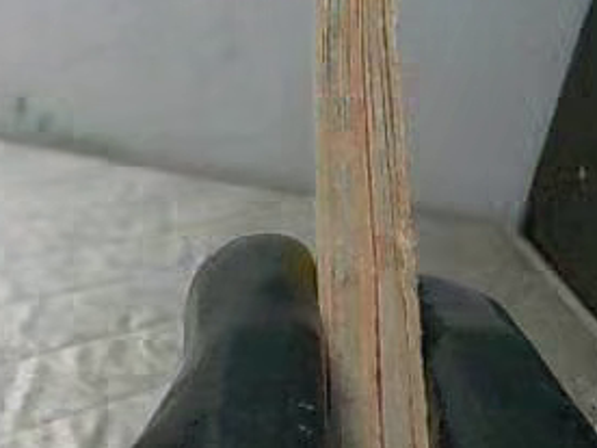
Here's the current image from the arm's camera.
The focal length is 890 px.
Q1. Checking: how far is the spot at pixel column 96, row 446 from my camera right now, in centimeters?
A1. About 74.0 centimeters.

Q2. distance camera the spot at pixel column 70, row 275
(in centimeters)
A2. The depth is 100.7 centimeters.

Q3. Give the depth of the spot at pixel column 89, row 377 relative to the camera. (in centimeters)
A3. Somewhere near 82.9 centimeters.

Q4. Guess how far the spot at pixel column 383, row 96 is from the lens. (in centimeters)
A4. The camera is 9.4 centimeters from the spot at pixel column 383, row 96.

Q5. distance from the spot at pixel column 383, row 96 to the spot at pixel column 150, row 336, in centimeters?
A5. Roughly 85.6 centimeters in a straight line.

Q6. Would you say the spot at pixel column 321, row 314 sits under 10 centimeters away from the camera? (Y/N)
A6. Y

